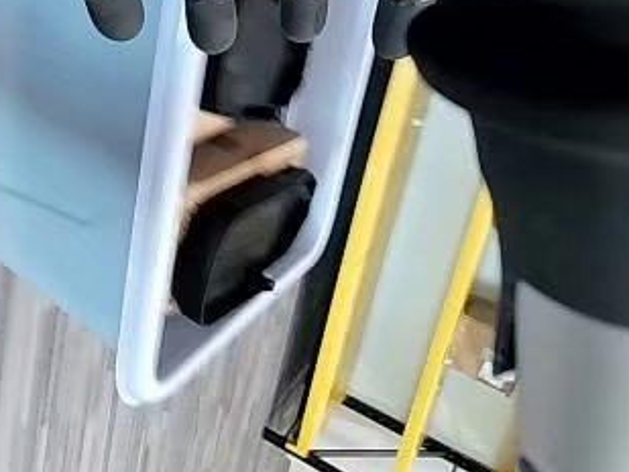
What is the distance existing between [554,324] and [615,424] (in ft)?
0.04

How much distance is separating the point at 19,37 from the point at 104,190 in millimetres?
142

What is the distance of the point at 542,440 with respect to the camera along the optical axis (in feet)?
0.30

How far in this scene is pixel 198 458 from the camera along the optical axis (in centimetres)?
178.6

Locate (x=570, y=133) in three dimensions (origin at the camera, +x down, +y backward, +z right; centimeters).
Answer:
(-1.0, -6.5, 2.5)

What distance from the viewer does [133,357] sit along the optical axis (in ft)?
1.56

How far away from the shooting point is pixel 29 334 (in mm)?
970

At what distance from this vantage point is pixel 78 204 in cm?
47.0

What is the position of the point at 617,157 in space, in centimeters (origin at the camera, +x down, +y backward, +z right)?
(-0.8, -6.4, 2.9)

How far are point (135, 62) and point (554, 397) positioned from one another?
14.93 inches

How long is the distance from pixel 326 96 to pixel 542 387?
780mm

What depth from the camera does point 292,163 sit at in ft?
2.59

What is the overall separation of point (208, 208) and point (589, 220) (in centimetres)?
53.6

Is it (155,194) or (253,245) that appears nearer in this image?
(155,194)

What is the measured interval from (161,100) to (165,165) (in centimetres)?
4.4

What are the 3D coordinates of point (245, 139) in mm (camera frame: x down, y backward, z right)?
(-109, -706, -79)

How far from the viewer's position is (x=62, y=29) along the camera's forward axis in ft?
1.43

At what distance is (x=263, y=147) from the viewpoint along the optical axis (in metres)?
0.71

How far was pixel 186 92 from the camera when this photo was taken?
0.40m
